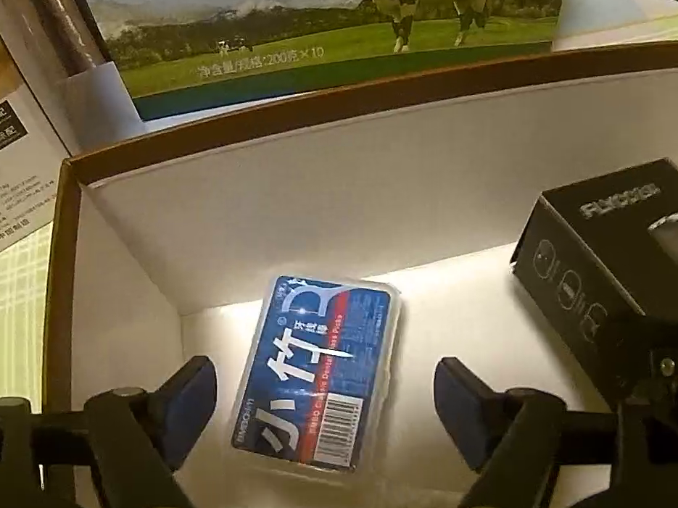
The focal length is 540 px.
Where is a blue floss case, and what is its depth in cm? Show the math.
Pixel: (317, 375)
Edge pixels: (251, 353), (387, 386)
Apparent size = √((387 − 251)² + (386 − 353)²) = 140 px
Real size ≈ 5.0 cm
Distance from the camera = focal length × real size / apparent size = 540 × 5.0 / 140 = 19.3 cm
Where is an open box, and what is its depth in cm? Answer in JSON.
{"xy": [487, 69], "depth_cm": 14.9}
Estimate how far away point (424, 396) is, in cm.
20.5
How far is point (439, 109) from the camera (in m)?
0.156
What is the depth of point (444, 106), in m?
0.155
